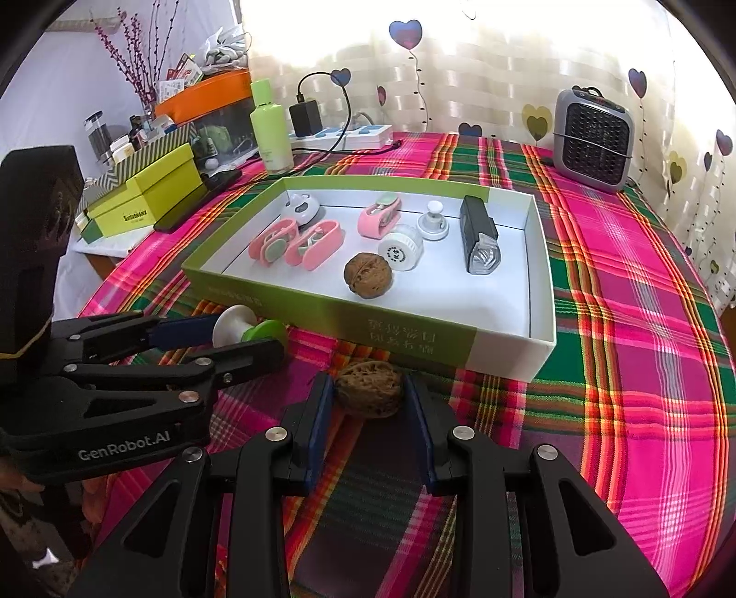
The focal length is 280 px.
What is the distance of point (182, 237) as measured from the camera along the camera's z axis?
296 mm

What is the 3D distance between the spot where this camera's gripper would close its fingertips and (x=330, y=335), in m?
0.04

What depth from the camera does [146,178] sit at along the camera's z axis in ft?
1.05

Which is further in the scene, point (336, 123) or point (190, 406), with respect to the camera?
point (336, 123)

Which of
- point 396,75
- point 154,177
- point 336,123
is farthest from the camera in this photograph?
point 336,123

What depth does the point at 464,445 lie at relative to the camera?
0.07 metres

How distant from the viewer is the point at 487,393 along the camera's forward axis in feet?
0.41

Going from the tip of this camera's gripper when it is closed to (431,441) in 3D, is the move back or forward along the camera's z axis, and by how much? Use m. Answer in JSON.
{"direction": "back", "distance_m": 0.056}

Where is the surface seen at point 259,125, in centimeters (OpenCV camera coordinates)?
(-15.1, -25.8, 31.8)

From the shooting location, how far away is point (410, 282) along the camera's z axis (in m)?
0.18

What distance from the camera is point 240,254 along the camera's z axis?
0.23 meters

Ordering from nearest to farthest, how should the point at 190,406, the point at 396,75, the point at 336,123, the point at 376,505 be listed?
1. the point at 190,406
2. the point at 376,505
3. the point at 396,75
4. the point at 336,123

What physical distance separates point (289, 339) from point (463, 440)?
120 millimetres

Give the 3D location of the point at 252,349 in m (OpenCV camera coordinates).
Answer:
(-0.053, 0.019, 0.124)

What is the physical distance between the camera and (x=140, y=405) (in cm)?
6.4

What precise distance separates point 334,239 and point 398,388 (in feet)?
0.44

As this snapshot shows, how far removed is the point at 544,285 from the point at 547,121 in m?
0.46

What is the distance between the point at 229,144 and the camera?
0.50 m

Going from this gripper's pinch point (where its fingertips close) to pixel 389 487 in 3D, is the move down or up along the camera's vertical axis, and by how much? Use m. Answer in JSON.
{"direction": "down", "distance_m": 0.041}

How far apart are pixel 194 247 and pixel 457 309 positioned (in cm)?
27.6

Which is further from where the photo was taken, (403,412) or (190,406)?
(403,412)

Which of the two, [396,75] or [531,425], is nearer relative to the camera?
[531,425]

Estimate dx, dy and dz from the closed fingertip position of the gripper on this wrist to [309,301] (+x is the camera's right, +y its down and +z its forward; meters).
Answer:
(-0.030, -0.040, 0.013)

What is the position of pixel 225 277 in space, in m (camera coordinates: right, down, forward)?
(-0.087, -0.019, 0.159)

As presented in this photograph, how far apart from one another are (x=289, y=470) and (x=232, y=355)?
66 mm

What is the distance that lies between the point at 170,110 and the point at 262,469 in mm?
737

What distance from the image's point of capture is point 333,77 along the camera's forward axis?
0.45m
